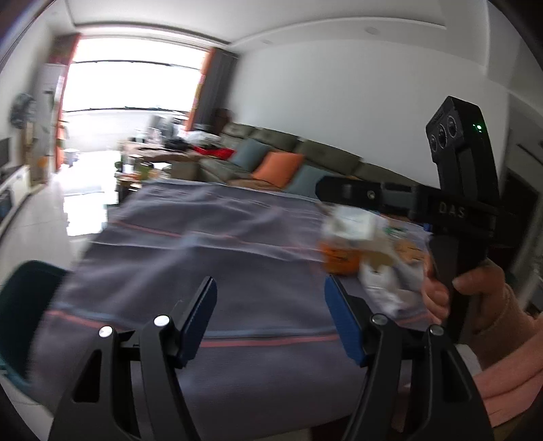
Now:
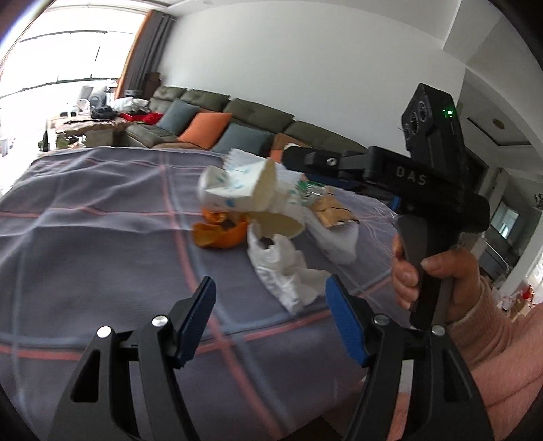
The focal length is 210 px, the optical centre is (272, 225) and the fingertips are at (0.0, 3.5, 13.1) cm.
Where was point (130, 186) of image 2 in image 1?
[261, 224]
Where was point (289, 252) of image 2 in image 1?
[393, 277]
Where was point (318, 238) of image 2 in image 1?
[401, 271]
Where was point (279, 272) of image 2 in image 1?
[388, 290]
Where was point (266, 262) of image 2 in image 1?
[379, 283]
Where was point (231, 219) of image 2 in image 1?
[346, 254]
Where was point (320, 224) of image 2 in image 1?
[400, 260]
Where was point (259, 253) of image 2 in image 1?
[372, 277]
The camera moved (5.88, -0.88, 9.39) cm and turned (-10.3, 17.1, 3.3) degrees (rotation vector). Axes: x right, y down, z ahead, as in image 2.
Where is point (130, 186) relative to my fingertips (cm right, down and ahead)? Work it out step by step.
Same point in image 1: (261, 224)
Lens distortion: too large to triangulate
Estimated depth ≈ 21.2 cm
Right of the camera ≈ -17.6 cm
Down from the camera ≈ -4.8 cm
Offset = (right, down, depth) - fingertips = (-17.6, -4.8, 21.2) - (0.0, 3.5, 13.1) = (-17.6, -8.3, 8.1) cm
Would closing now pinch that exact spot? no
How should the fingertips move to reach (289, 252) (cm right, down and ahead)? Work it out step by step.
Same point in image 1: (393, 277)
Lens distortion: too large to triangulate
Estimated depth ≈ 16.4 cm
Right of the camera = (x - centre x) · depth / focal length = (289 - 272) · 16.4 / 210 = 1.3 cm
Down from the camera = (y - centre y) · depth / focal length = (252 - 225) · 16.4 / 210 = 2.1 cm
Offset = (right, down, depth) - fingertips = (1.3, 2.1, 16.4) - (0.0, 3.5, 13.1) = (1.3, -1.4, 3.3) cm
Would closing now pinch that exact spot? no
